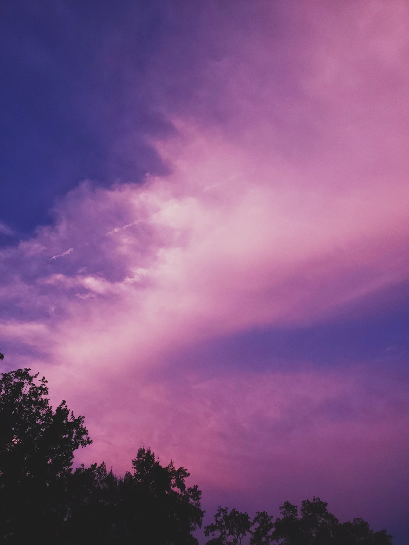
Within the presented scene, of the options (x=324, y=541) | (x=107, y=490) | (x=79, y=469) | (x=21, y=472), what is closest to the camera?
(x=21, y=472)

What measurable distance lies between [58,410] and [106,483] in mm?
28610

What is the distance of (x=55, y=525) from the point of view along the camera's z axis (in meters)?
32.5

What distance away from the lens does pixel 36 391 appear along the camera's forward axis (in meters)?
32.4

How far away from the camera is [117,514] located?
42.8m

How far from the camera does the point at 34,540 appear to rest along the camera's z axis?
30.0 metres

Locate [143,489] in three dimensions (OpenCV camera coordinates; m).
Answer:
(-9.75, 34.78, 46.47)

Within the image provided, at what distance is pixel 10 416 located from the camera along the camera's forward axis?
3075 cm

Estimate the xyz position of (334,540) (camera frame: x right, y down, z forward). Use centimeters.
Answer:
(2636, 5438, 5878)

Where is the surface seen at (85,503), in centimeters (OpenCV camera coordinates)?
(-1817, 3527, 4412)

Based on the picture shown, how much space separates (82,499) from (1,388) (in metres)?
27.6

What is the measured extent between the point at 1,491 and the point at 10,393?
31.6ft

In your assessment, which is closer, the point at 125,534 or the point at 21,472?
the point at 21,472

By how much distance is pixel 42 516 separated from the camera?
31547 mm

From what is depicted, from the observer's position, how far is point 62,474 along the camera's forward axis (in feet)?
114

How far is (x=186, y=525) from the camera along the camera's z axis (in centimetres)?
4922

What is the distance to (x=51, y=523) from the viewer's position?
32094mm

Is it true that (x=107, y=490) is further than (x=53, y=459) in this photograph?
Yes

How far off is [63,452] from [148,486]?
20.7m

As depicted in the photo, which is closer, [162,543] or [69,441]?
[69,441]

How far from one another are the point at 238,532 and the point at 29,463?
65270 mm

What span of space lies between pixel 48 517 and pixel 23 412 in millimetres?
12174

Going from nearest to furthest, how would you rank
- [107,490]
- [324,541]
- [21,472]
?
[21,472] < [107,490] < [324,541]
